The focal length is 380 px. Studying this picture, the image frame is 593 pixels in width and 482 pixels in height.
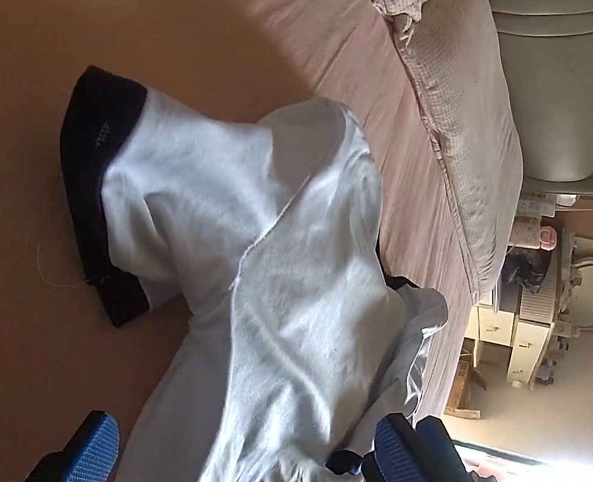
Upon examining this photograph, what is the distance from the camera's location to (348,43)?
0.287 m

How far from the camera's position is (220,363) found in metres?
0.131

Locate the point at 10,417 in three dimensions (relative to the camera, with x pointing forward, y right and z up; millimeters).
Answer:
(96, -102, -59)

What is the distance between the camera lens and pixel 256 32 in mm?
199

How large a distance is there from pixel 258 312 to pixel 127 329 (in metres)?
0.055

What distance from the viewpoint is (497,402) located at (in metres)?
1.780

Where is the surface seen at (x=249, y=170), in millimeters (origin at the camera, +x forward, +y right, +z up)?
(140, -17, 27)

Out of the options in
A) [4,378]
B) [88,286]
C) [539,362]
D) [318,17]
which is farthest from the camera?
[539,362]

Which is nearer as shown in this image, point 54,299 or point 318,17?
point 54,299

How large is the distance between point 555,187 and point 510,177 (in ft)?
0.928

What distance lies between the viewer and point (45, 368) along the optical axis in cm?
11.0

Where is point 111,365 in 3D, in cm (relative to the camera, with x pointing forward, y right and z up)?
(13.3, -7.4, -4.8)

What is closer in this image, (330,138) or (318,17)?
(330,138)

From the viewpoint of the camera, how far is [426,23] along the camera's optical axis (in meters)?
0.389

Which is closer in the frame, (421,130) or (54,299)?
(54,299)

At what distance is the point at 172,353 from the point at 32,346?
0.218ft

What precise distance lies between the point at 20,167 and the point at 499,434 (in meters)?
2.276

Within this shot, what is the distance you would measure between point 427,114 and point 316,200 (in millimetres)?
348

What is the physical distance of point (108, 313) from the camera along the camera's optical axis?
0.435ft

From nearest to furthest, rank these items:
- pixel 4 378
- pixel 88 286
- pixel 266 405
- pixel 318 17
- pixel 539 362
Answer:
1. pixel 4 378
2. pixel 88 286
3. pixel 266 405
4. pixel 318 17
5. pixel 539 362

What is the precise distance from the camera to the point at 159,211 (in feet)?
0.382

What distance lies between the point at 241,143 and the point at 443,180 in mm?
484

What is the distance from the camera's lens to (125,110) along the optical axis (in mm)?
92
